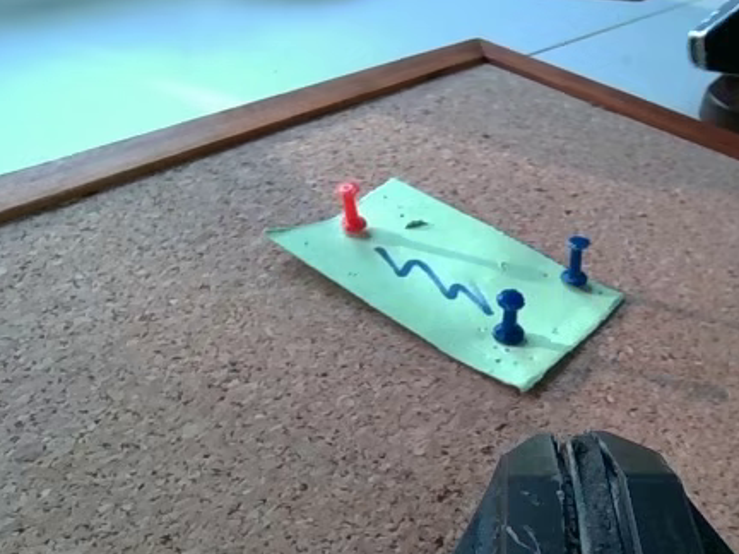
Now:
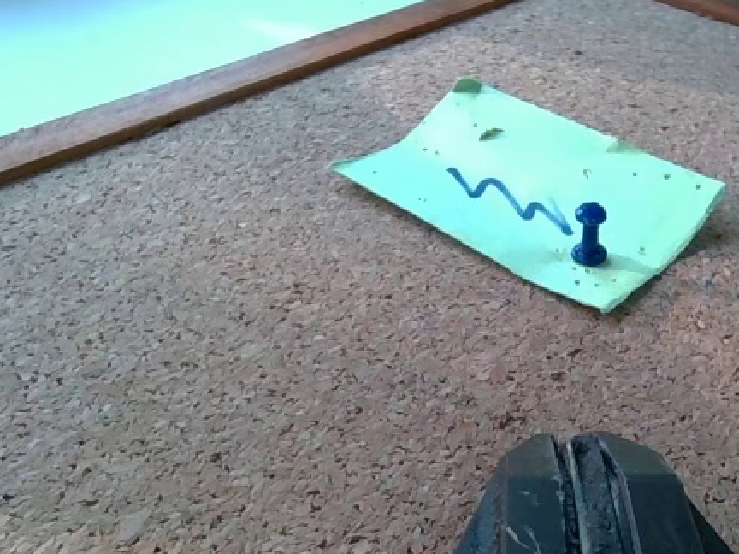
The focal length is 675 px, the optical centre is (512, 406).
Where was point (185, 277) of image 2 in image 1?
[118, 356]
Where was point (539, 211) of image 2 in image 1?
[462, 291]
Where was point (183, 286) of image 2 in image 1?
[116, 365]
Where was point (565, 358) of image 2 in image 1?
[493, 432]
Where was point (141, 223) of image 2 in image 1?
[65, 298]
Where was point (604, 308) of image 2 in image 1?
[523, 386]
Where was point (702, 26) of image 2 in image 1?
[595, 115]
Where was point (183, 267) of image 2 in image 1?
[115, 345]
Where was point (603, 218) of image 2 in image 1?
[521, 303]
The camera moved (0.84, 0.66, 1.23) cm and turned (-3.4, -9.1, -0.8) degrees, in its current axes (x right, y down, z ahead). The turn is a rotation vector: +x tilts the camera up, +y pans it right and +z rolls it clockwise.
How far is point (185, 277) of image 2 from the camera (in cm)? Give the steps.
In image 1: (118, 356)
Lens distortion: small
With the camera's turn undone = (118, 356) rotated by (3.4, 9.1, 0.8) degrees = (250, 316)
Disparity in x = 250 - 185 = 65 px
Pixels from centre = 250 - 512 = -262 px
Depth = (focal length × move right - pixels from centre × move ahead) / disparity = (675 × 0.84 - (-262) × 1.23) / 65 = (567 - (-322.26)) / 65 = 889.26 / 65 = 13.7 cm
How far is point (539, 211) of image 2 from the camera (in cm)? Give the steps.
In image 1: (462, 291)
Lens distortion: small
With the camera's turn undone = (462, 291) rotated by (3.4, 9.1, 0.8) degrees = (571, 249)
Disparity in y = 249 - 211 = 38 px
Pixels from centre = 249 - 406 = -157 px
Depth = (focal length × move down - pixels from centre × move ahead) / disparity = (675 × 0.66 - (-157) × 1.23) / 38 = (445.5 - (-193.11)) / 38 = 638.61 / 38 = 16.8 cm
